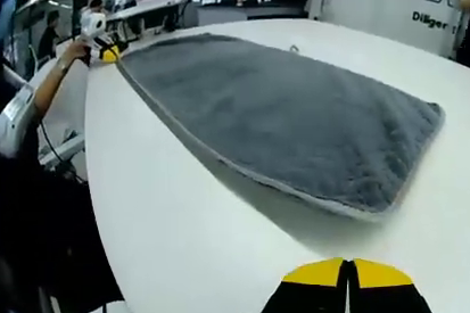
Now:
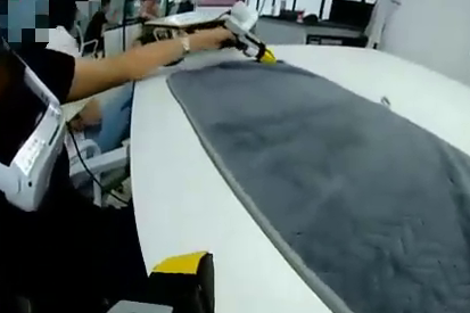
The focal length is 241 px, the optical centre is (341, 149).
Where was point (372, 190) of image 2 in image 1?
[255, 95]
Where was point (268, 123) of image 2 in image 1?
[186, 70]
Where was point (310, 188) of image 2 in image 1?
[205, 99]
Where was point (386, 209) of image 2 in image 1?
[262, 105]
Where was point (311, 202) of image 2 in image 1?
[203, 105]
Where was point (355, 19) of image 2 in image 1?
out of view
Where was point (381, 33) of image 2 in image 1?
[321, 7]
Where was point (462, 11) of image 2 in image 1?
out of view
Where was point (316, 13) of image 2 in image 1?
out of view
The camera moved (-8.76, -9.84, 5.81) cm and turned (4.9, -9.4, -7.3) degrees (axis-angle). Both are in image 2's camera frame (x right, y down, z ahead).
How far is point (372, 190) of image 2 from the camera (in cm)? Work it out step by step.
In image 1: (255, 95)
Lens distortion: too large to triangulate
Estimated depth: about 25.5 cm
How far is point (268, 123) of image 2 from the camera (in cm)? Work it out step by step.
In image 1: (186, 70)
Lens distortion: too large to triangulate
Estimated depth: about 33.5 cm
